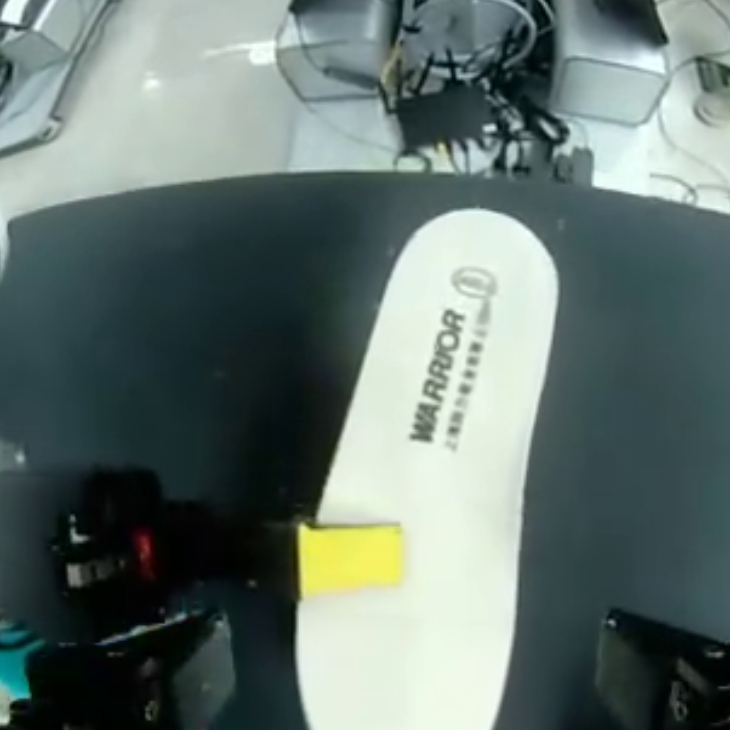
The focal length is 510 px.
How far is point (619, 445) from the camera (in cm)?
33.8
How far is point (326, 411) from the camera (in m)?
0.358
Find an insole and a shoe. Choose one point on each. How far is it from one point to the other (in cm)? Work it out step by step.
Insole: at (401, 665), depth ≈ 18.5 cm
Shoe: at (719, 107), depth ≈ 95.4 cm
Gap in the image plane ≈ 127.0 cm
Depth gap = 95.4 - 18.5 = 76.9 cm
Distance = √(gap in the image plane² + depth gap²) = √(127.0² + 76.9²) = 148.5 cm
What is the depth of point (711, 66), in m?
0.949
